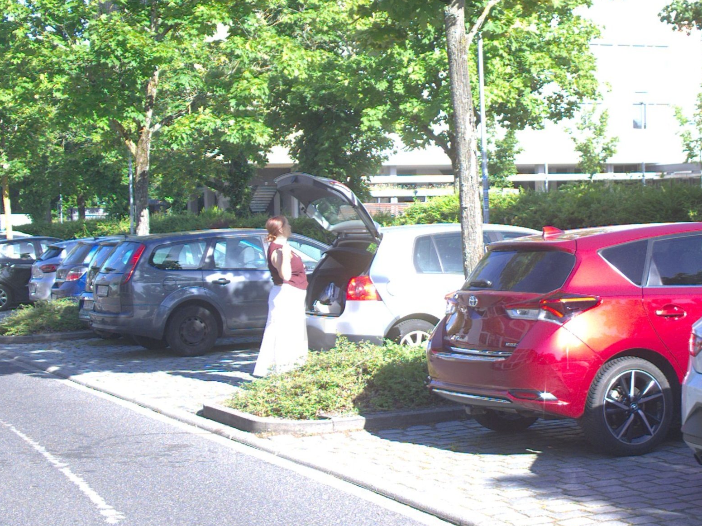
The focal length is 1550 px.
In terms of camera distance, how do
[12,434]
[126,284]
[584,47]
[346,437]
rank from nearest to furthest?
[346,437]
[12,434]
[126,284]
[584,47]

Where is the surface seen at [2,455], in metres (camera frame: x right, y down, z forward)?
(-2.51, 1.38, 11.21)

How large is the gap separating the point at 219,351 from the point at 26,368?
7.95 feet

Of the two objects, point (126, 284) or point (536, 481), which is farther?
point (126, 284)

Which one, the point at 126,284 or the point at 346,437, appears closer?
the point at 346,437

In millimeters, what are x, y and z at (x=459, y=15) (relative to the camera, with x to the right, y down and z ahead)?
(901, -2046, 12882)

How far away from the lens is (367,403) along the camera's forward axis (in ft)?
39.9

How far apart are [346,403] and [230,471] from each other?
179 centimetres

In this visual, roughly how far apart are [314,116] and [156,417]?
92.0 feet

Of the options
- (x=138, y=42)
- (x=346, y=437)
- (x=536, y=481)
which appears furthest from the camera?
(x=138, y=42)

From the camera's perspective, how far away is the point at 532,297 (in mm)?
10034

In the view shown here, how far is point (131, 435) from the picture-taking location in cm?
1248

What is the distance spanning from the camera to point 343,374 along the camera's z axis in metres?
12.5

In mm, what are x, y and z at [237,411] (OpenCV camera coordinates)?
(-940, 1228, 12911)

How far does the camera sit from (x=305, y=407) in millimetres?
12186

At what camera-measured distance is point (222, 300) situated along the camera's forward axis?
1873 centimetres

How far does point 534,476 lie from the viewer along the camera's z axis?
9.64 metres

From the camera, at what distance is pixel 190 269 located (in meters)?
19.3

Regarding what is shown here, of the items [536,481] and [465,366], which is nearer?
[536,481]

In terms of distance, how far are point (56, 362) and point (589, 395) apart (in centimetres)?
1147

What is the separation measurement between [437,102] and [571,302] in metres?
23.7

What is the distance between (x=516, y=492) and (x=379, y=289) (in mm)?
5375

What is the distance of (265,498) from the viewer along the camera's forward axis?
9314mm
